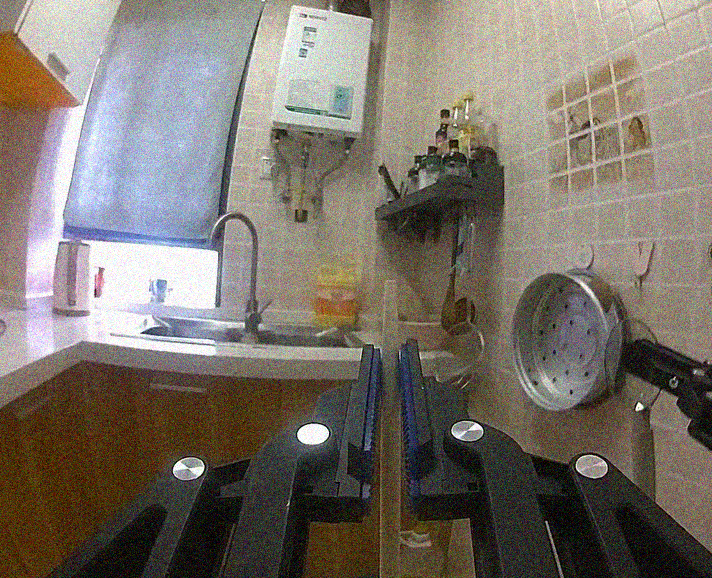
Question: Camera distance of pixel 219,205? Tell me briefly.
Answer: That's 1422 mm.

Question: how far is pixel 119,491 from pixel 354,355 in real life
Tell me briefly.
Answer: 762 mm or so.

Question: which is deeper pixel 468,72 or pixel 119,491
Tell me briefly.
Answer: Pixel 468,72 is farther.

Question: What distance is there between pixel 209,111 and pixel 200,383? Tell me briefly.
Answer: Straight line: 1053 mm.

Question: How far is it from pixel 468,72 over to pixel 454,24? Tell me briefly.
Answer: Somewhere around 292 mm.

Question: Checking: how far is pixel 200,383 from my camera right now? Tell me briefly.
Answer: About 881 mm from the camera.

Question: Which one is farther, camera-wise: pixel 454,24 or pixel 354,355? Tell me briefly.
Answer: Probably pixel 454,24.

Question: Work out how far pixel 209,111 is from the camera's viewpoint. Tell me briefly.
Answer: Approximately 1377 mm.

